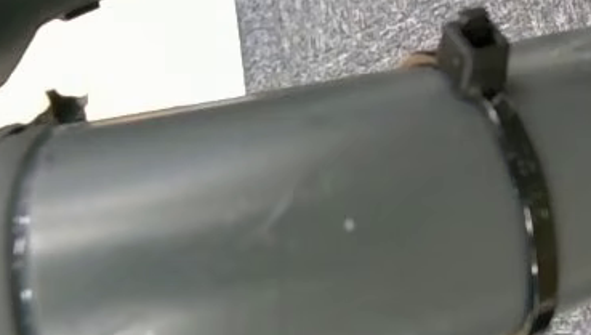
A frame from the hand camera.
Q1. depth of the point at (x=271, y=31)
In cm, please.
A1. 110.2 centimeters

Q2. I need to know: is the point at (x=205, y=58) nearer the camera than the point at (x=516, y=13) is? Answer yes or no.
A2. no

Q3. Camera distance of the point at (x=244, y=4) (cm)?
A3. 116.7 centimeters

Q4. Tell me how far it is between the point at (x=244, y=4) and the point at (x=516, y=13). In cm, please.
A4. 58.4 centimeters

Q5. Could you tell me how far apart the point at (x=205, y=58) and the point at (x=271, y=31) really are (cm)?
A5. 12.7 centimeters

